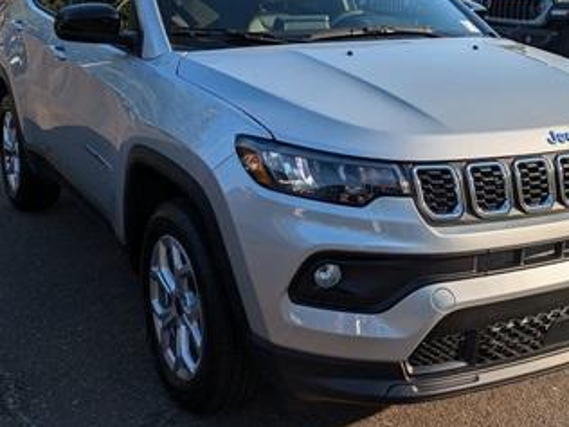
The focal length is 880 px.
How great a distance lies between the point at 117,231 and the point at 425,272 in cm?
178

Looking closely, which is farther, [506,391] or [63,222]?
[63,222]

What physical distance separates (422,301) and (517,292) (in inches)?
12.6

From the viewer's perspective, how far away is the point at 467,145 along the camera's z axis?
2651mm

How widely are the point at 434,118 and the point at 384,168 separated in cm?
29

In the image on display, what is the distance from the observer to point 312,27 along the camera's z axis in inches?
148

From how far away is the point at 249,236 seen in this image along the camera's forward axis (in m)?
2.77

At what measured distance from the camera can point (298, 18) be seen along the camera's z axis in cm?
382

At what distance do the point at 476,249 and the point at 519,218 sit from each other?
0.20 meters

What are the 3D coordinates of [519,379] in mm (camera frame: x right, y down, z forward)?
(748, 525, 2792)

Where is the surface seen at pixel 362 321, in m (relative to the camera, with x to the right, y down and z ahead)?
(0.24, 0.32, 2.64)

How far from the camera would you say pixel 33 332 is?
4.22 metres

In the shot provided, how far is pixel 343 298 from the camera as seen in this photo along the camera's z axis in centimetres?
266

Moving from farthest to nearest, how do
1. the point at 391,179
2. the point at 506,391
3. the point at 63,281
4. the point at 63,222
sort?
the point at 63,222 > the point at 63,281 > the point at 506,391 > the point at 391,179

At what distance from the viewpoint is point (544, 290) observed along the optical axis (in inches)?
107

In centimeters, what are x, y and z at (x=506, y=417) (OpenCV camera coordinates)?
(86, 78, 339)

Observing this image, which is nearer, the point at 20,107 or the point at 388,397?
the point at 388,397

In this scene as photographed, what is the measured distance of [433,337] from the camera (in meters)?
2.65

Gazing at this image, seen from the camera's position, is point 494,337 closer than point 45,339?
Yes

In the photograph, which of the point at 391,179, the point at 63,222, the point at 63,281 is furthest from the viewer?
the point at 63,222

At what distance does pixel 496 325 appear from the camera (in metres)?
2.70

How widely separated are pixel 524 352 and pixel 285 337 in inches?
30.5

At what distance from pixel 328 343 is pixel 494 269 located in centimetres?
55
